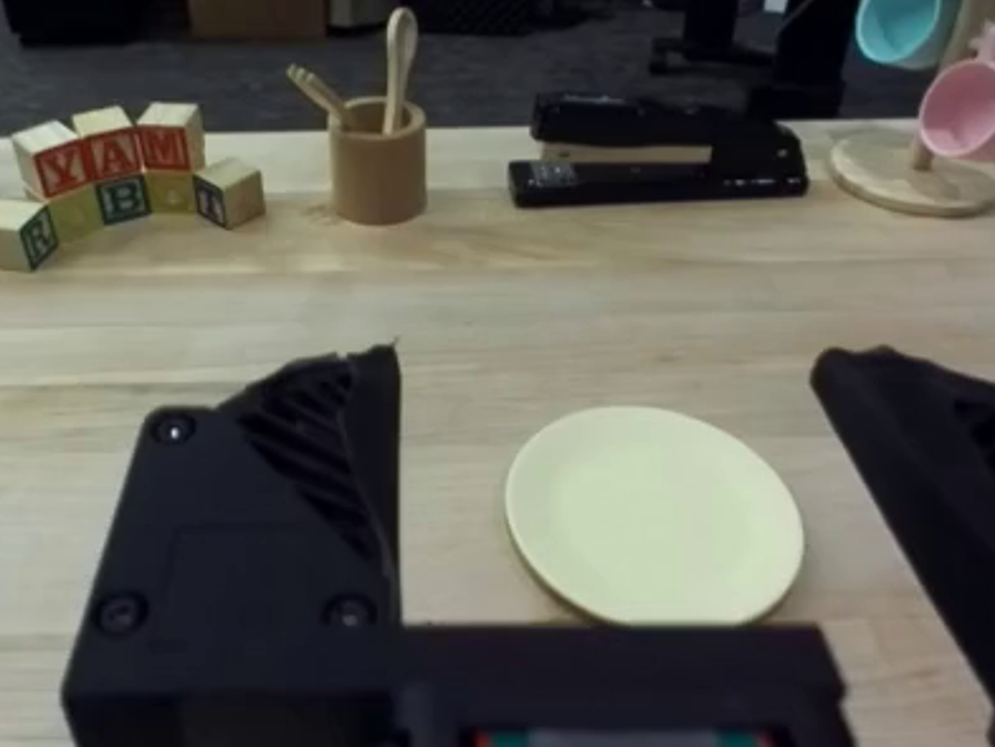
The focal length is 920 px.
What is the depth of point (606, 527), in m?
0.37
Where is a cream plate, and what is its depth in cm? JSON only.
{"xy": [651, 510], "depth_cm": 37.2}
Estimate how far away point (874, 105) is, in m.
2.54
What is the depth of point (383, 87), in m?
2.85
